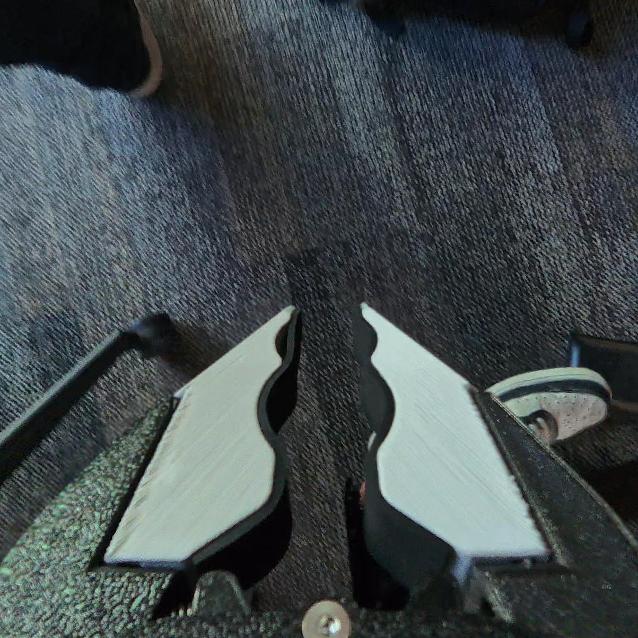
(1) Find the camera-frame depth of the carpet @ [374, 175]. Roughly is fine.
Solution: 0.66 meters.
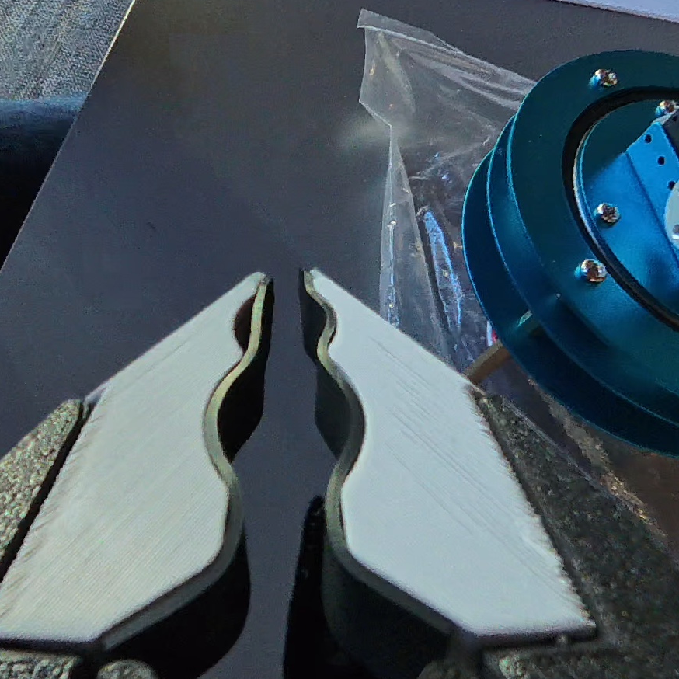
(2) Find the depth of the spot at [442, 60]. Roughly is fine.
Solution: 0.27 meters.
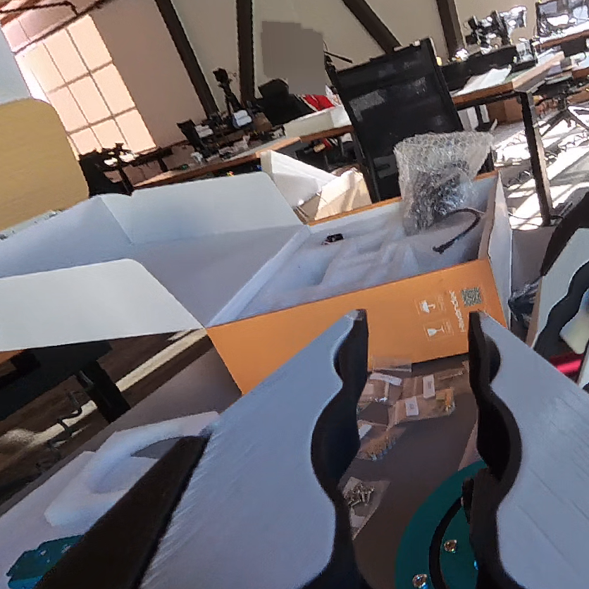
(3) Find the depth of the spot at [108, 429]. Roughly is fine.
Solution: 0.69 meters.
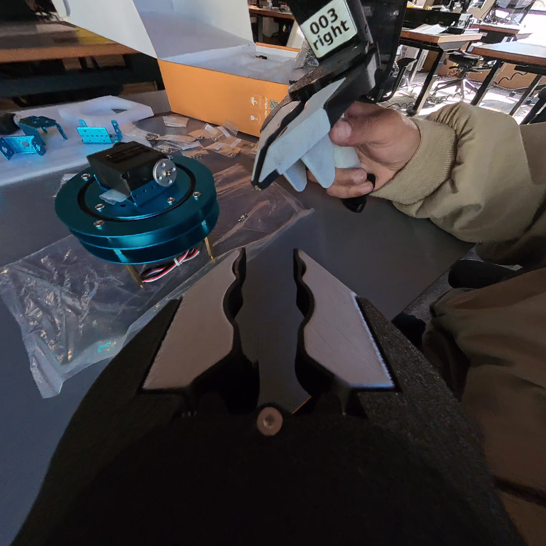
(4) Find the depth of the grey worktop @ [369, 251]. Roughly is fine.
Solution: 0.26 meters.
